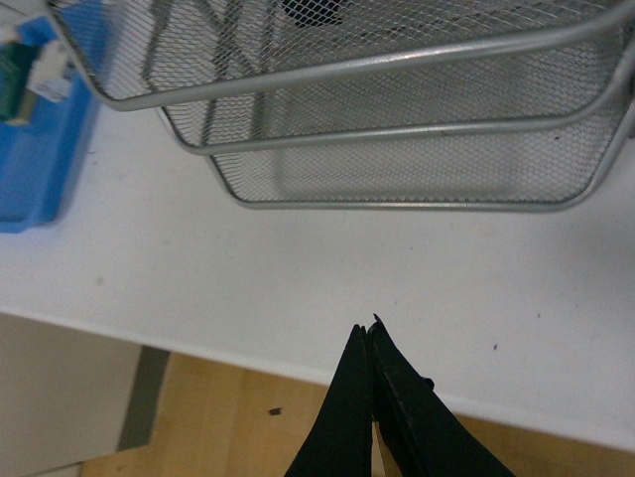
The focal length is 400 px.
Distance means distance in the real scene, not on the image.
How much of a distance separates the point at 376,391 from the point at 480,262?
0.198 m

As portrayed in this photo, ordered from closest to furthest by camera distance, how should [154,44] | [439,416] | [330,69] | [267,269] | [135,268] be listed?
[439,416], [330,69], [154,44], [267,269], [135,268]

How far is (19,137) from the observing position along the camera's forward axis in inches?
21.56

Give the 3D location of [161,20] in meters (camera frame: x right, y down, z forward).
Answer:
(-0.090, -0.127, 0.224)

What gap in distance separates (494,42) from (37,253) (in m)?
0.548

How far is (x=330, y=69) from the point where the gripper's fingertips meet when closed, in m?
0.111

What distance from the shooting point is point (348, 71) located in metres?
0.157

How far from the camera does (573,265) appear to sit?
0.747 feet

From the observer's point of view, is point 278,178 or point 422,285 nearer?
point 422,285

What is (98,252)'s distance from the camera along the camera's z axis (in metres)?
0.432

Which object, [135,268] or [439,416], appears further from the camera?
[135,268]

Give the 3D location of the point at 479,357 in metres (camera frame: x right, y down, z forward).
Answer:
(0.099, 0.069, 0.240)

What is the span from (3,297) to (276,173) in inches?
16.54

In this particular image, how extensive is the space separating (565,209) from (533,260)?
0.036m

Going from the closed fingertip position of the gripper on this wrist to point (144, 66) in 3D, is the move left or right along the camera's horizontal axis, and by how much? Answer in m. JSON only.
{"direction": "left", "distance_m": 0.103}

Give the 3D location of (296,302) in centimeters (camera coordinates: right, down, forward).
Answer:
(-1.7, 4.6, 30.9)

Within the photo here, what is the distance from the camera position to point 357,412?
0.228 feet

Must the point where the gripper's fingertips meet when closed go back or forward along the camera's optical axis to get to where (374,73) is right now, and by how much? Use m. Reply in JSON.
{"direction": "forward", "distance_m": 0.053}

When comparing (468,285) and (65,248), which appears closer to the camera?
(468,285)

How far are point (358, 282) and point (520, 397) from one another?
0.123 metres

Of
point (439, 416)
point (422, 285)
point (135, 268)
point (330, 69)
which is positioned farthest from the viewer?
point (135, 268)

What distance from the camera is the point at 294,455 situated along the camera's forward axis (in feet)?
0.205

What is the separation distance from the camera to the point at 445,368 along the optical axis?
0.811 ft

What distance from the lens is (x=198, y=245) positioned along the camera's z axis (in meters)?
0.369

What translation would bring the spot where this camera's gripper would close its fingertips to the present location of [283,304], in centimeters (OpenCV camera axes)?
(-3.5, 2.6, 21.4)

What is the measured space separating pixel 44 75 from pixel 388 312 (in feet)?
1.664

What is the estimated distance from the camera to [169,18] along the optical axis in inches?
8.95
